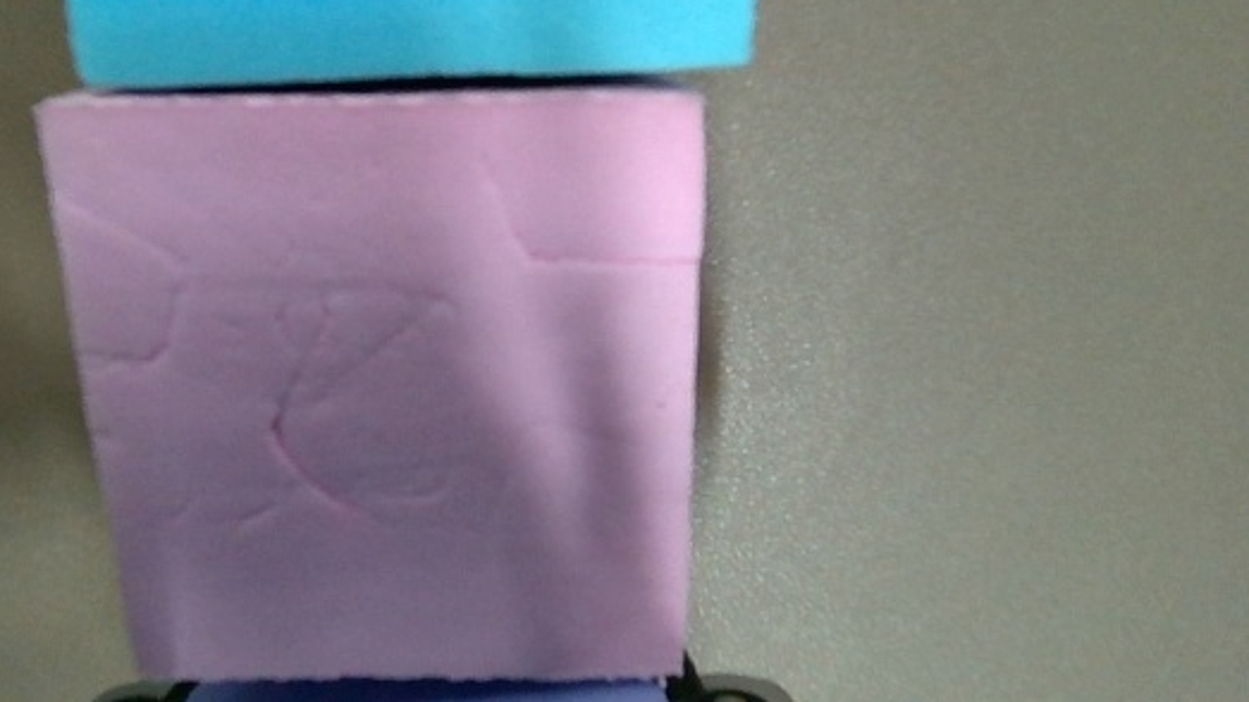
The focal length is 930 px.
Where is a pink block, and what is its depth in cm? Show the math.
Pixel: (385, 328)
Edge pixels: (84, 390), (693, 379)
Size in the image = sqrt((693 - 84)^2 + (390 - 379)^2) = 609 px
True size ≈ 6.0 cm
Distance from the camera = focal length * true size / size in the image = 930 * 6.0 / 609 = 9.2 cm
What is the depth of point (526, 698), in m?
0.106
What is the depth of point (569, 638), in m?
0.100
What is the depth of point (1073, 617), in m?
0.169
